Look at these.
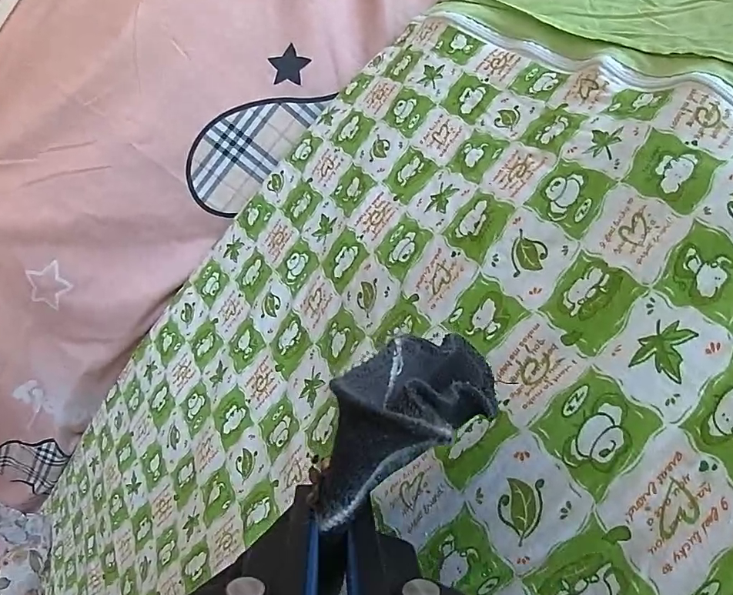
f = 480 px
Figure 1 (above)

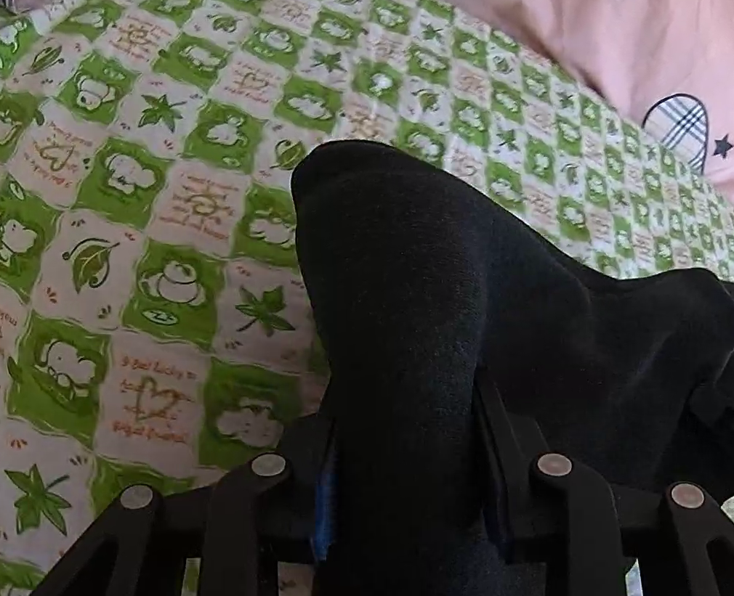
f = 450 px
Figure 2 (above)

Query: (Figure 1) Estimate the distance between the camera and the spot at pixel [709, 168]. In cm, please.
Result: 17.4 centimeters.
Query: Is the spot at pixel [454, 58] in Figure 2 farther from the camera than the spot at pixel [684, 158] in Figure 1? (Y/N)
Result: Y.
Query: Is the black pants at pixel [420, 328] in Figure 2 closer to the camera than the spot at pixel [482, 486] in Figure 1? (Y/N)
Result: Y.
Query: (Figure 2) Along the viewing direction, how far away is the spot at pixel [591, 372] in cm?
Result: 13.4 centimeters.
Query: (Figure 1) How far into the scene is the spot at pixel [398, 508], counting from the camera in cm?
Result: 21.6 centimeters.
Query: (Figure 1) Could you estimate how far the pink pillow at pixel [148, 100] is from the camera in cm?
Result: 43.5 centimeters.
